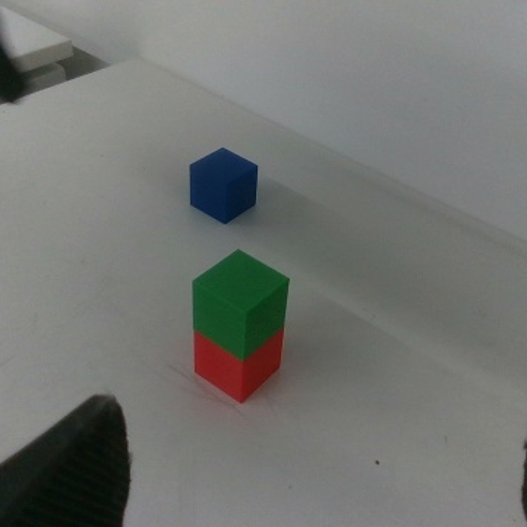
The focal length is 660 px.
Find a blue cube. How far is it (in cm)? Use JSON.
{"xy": [223, 170], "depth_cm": 67.4}
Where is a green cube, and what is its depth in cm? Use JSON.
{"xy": [242, 290], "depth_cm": 47.1}
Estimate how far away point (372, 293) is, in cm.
63.7
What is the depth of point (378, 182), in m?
0.80
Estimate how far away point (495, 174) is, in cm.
71.9
